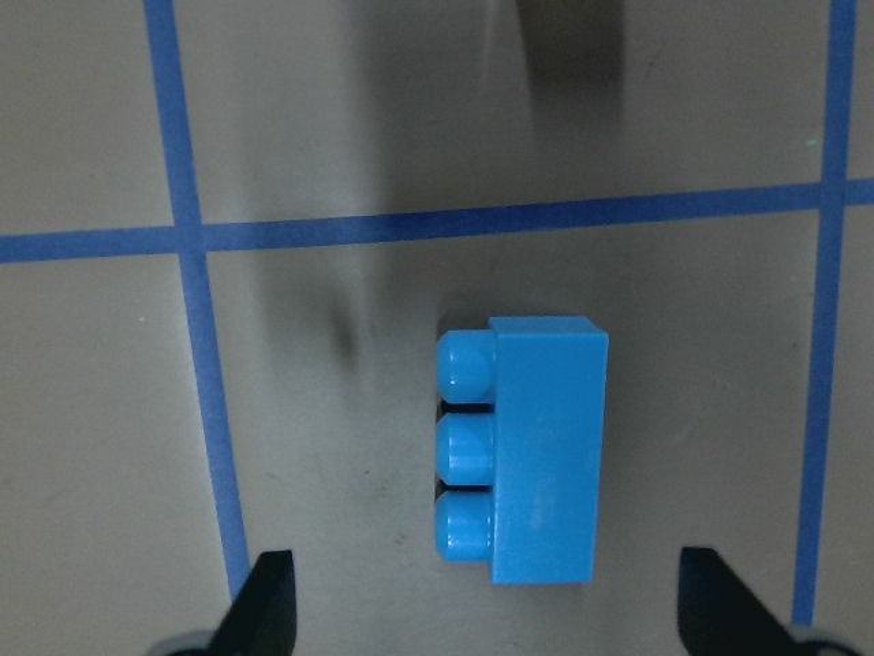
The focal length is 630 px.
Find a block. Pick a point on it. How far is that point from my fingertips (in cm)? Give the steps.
Where the fingertips would meet: at (489, 557), depth ≈ 16.0 cm
Block: at (516, 461), depth ≈ 19.4 cm
Ahead = object depth - fingertip depth = 19.4 - 16.0 = 3.4 cm
Right of the fingertips ≈ 1.1 cm
Down from the fingertips ≈ -1.7 cm
Straight-line distance = √(ahead² + right² + down²) = √(3.4² + 1.1² + (-1.7)²) = 4.0 cm
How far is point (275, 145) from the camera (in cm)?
20.8
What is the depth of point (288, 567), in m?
0.138
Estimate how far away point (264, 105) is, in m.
0.205
